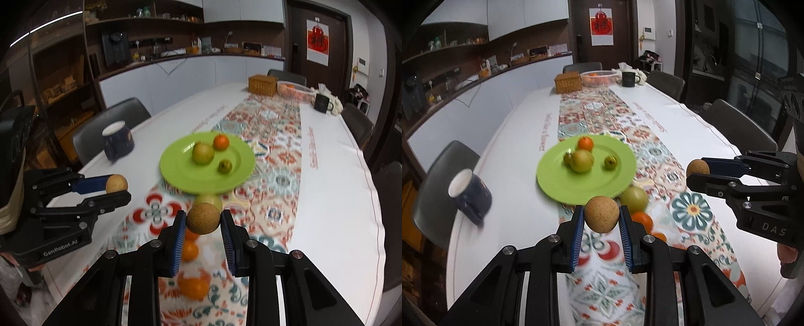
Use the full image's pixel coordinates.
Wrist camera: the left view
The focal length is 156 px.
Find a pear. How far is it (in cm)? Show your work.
Pixel: (203, 153)
Endpoints: (200, 165), (205, 143)
Span in pixels = sqrt((205 - 200)**2 + (165 - 143)**2) = 23 px
Physical span ~ 5.0 cm
Distance = focal length * physical span / span in pixels = 156 * 5.0 / 23 = 33.9 cm
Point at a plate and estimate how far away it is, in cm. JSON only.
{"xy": [181, 170], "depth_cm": 34.6}
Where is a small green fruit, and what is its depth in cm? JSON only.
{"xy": [225, 166], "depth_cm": 31.5}
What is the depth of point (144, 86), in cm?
101.1
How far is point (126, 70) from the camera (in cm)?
81.8
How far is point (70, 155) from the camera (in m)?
0.82
